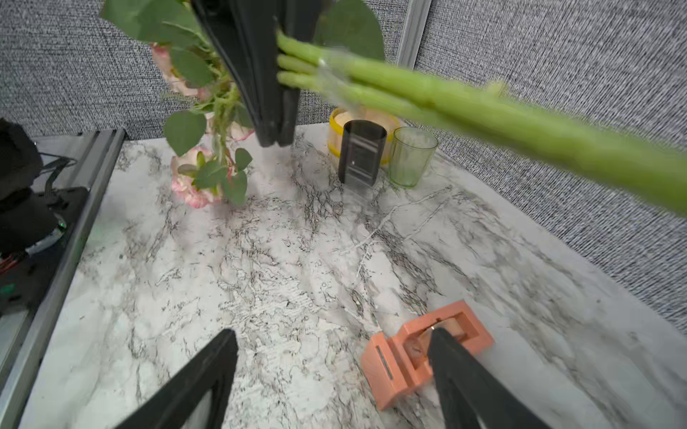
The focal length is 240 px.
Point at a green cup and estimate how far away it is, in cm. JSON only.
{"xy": [411, 156], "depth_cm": 44.6}
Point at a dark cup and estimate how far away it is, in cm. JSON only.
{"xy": [363, 156], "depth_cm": 43.5}
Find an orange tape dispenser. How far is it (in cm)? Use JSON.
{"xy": [393, 363], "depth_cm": 20.7}
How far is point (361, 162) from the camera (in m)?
0.441
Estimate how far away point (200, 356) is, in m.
0.077
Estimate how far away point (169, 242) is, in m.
0.345
